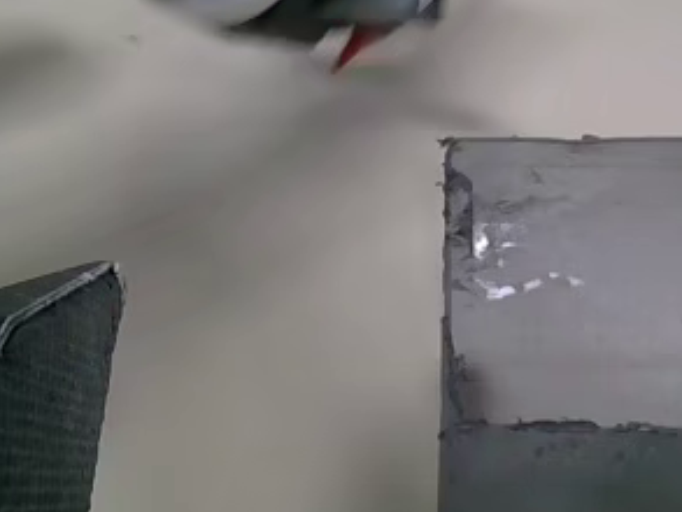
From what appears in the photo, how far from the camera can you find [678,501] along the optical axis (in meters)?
0.15

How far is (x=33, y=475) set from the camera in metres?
0.07

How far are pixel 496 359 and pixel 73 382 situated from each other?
0.15 metres

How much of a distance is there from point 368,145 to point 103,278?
22.0cm

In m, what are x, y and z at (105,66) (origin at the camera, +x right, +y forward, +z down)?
(-0.097, 0.379, -0.078)

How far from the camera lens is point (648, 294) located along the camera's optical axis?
23.2cm

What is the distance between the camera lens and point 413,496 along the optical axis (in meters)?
0.19

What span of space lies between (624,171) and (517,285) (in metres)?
0.04

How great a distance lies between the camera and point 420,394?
0.21 metres

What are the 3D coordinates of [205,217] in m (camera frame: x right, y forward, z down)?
(-0.041, 0.278, -0.012)

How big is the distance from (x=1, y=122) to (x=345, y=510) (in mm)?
228

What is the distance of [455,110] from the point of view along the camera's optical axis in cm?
32.6

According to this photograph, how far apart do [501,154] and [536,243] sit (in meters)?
0.02

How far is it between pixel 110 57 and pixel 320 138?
12.2 centimetres

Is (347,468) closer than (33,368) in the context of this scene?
No

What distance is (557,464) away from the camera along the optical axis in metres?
0.15

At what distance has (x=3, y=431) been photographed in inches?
2.73

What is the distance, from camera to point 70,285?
0.09m

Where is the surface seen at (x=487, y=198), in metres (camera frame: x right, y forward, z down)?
(0.037, 0.231, -0.014)
